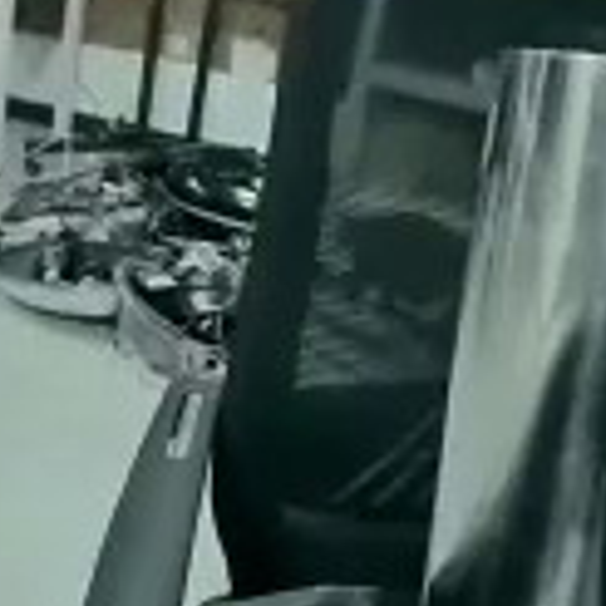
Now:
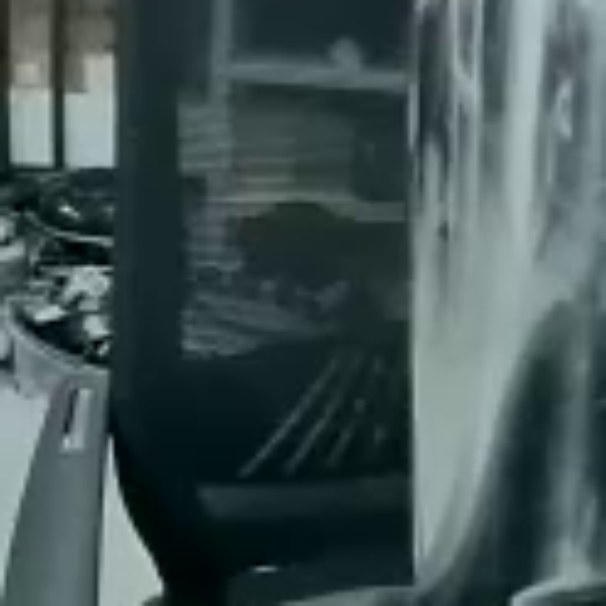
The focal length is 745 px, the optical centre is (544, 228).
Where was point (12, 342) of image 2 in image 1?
[120, 302]
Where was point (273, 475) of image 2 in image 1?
[362, 505]
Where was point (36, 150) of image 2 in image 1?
[174, 119]
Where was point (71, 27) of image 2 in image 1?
[225, 7]
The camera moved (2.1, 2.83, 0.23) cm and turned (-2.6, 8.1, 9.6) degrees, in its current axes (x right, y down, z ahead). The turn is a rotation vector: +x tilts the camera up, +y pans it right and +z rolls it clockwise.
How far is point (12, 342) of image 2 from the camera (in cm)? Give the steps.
Match in image 1: (120, 302)
Lens distortion: too large to triangulate
Depth: about 146.9 cm
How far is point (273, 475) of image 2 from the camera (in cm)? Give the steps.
Match in image 1: (362, 505)
Lens distortion: too large to triangulate
Depth: about 52.2 cm
